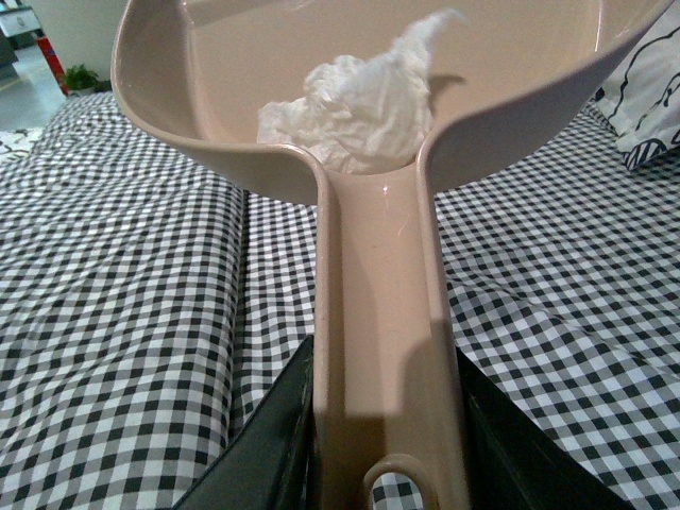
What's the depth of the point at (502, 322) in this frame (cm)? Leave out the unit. 45
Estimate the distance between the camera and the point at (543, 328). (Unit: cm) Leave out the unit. 43
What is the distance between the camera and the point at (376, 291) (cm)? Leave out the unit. 10
